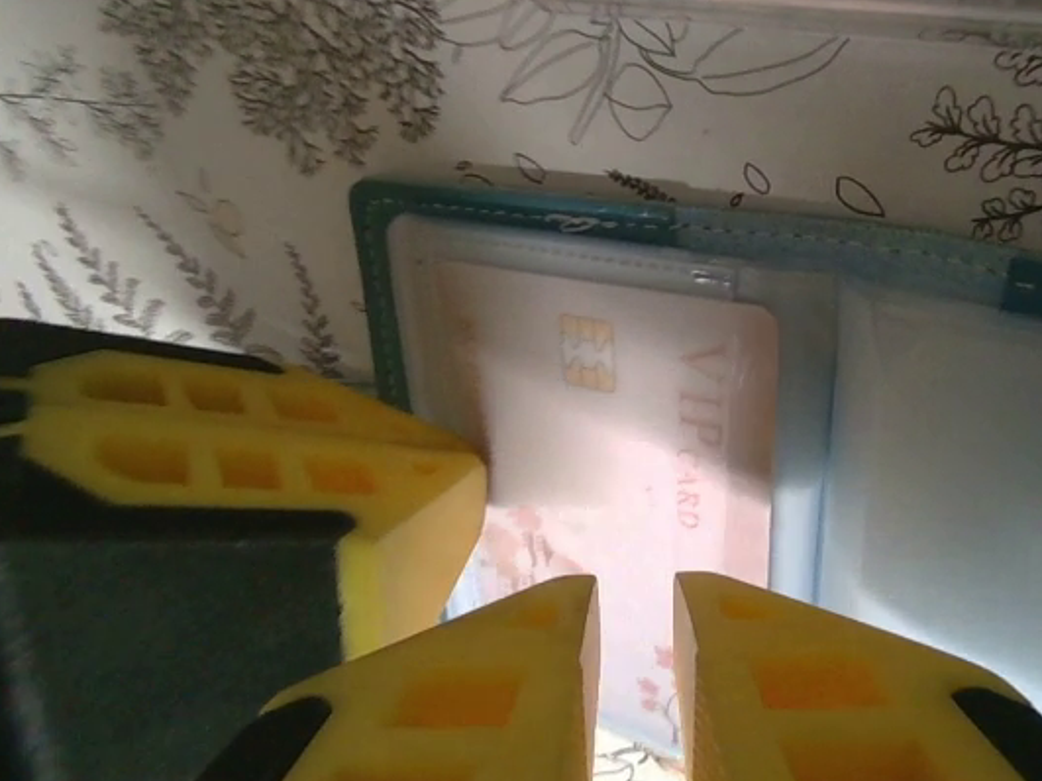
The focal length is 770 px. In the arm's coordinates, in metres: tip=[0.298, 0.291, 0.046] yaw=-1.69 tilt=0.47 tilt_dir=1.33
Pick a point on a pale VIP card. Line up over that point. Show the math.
Pale VIP card: pixel (619, 403)
Going straight down, the gripper lands at: (701, 511)
Offset right in the image ≈ -0.013 m
Offset up in the image ≈ 0.015 m
Image right, in the arm's axes = (cos(yaw), sin(yaw)) = (cos(-1.69), sin(-1.69)) = (-0.119, -0.993)
Image up, in the arm's axes = (-sin(yaw), cos(yaw)) = (0.993, -0.119)
Move = offset right × image right + offset up × image up = -0.013 × (-0.119, -0.993) + 0.015 × (0.993, -0.119) = (0.016, 0.011) m
New position = tip + move = (0.298, 0.291) + (0.016, 0.011) = (0.314, 0.302) m
Length of the move = √(0.016² + 0.011²) = 0.019 m
Lined up already (within 0.02 m)? 0.019 < 0.02, so yes
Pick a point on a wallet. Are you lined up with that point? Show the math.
Wallet: pixel (972, 448)
Going straight down, the gripper lands at: (701, 511)
Offset right in the image ≈ 0.034 m
Offset up in the image ≈ 0.018 m
Image right, in the arm's axes = (cos(yaw), sin(yaw)) = (cos(-1.69), sin(-1.69)) = (-0.119, -0.993)
Image up, in the arm's axes = (-sin(yaw), cos(yaw)) = (0.993, -0.119)
Move = offset right × image right + offset up × image up = 0.034 × (-0.119, -0.993) + 0.018 × (0.993, -0.119) = (0.014, -0.036) m
New position = tip + move = (0.298, 0.291) + (0.014, -0.036) = (0.312, 0.255) m
Length of the move = √(0.014² + (-0.036)²) = 0.039 m
Lined up (within 0.02 m)? 0.039 ≥ 0.02, so no
